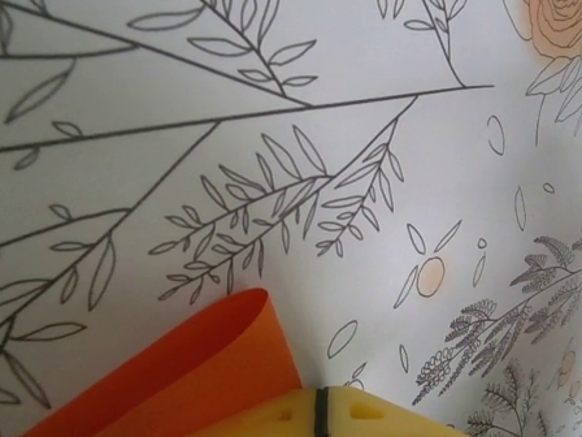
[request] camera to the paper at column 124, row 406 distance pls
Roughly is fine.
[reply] 7 centimetres
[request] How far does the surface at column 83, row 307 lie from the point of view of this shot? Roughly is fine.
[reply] 6 centimetres
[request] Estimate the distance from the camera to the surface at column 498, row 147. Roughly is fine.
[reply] 11 centimetres
